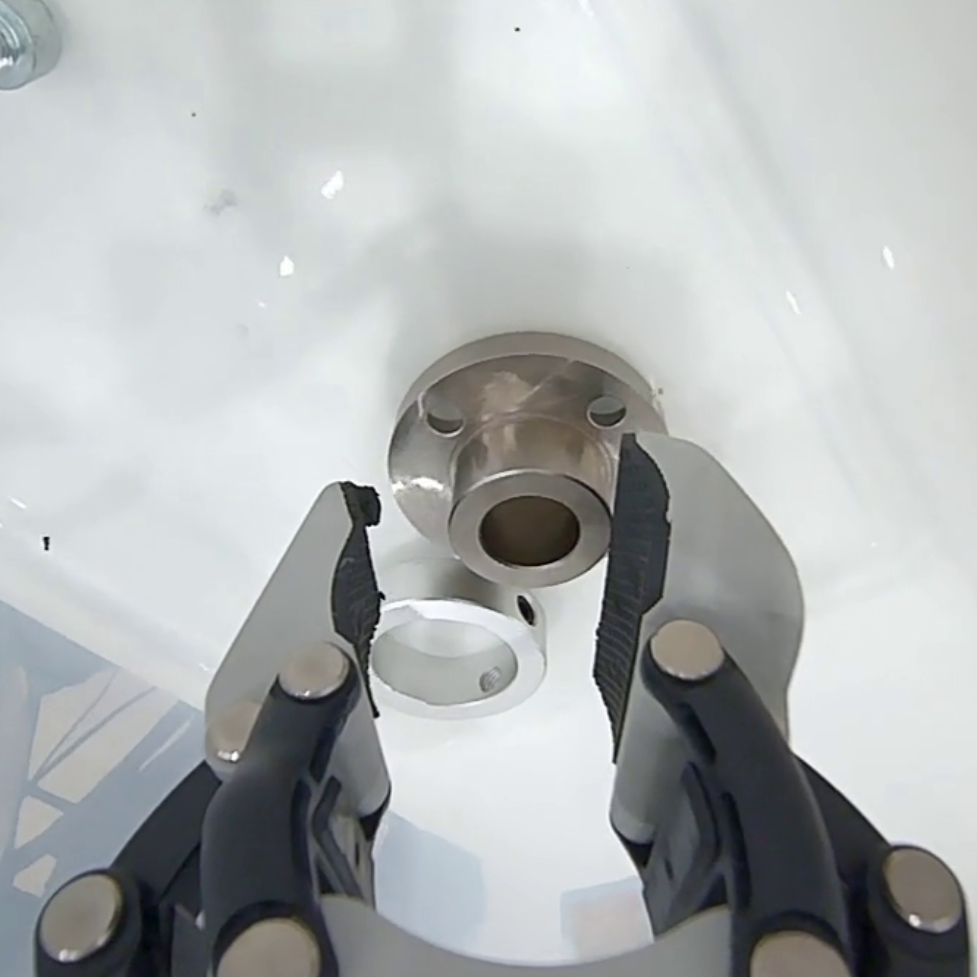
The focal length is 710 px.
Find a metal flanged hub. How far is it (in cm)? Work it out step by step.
Position in the image: (503, 446)
Endpoints: (463, 561), (570, 339)
Size in the image = √((570 - 463)² + (561 - 339)²) = 246 px
True size ≈ 4.4 cm
Distance = focal length × true size / size in the image = 710 × 4.4 / 246 = 12.7 cm
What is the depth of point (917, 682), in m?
0.203
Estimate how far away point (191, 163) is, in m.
0.109
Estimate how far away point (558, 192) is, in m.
0.111
